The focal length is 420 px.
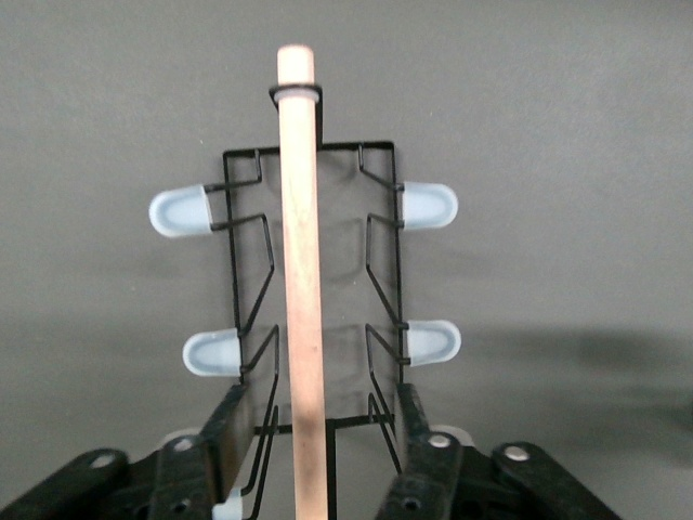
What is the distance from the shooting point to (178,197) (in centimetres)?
18.4

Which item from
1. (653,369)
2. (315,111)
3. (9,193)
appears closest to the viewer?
(315,111)

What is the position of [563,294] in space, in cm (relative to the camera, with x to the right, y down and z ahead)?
(18.4, 2.5, 36.0)

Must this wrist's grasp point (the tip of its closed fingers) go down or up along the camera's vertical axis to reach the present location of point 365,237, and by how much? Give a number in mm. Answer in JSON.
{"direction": "up", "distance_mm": 84}

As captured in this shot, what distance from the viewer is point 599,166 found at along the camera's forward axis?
0.350 metres

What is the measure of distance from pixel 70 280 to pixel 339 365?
0.226 metres

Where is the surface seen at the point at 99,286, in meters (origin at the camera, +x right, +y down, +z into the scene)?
(-0.200, 0.017, 0.332)

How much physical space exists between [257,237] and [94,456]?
24.1 centimetres

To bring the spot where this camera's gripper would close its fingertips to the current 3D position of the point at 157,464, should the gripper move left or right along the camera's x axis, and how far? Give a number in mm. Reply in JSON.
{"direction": "left", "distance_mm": 42}

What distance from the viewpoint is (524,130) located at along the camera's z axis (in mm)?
342

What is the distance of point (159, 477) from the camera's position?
0.326 feet

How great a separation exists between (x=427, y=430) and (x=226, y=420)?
0.061m

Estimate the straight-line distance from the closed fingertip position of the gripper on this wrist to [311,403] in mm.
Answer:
10

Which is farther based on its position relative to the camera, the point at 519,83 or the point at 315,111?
the point at 519,83

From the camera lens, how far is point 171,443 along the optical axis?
115 mm

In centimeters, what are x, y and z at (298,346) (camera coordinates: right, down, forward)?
(-2.0, 3.2, 16.6)

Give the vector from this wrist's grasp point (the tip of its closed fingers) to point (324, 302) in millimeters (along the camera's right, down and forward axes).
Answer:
(-11, -31, 182)

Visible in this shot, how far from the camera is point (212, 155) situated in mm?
327

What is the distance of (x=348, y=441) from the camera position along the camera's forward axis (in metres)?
0.362

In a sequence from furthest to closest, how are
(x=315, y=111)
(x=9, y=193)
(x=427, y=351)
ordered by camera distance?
(x=9, y=193) > (x=427, y=351) > (x=315, y=111)

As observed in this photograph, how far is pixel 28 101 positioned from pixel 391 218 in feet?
0.950

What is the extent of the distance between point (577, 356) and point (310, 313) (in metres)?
0.302

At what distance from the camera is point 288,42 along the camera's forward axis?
1.057ft

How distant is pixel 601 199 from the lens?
35.3 centimetres

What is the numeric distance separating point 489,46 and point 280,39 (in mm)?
165

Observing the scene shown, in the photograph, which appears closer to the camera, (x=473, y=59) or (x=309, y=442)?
(x=309, y=442)
